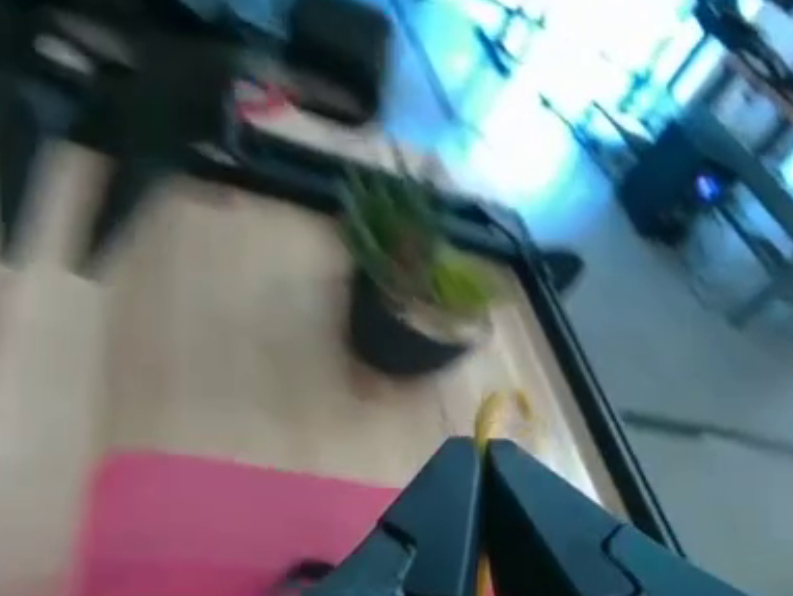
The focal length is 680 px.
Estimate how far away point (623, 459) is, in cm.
51.0
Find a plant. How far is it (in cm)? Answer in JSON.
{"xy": [426, 273], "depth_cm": 43.4}
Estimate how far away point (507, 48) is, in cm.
419.0
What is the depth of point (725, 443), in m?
2.420
